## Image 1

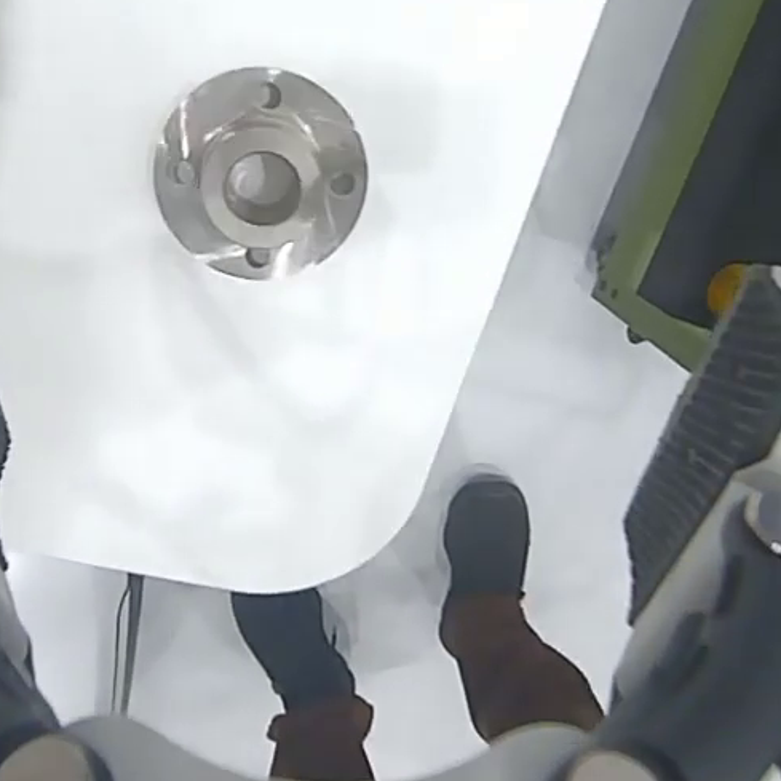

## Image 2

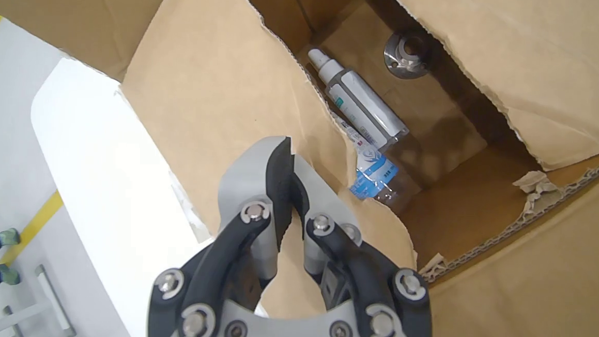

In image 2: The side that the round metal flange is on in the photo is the right.
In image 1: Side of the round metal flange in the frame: left.
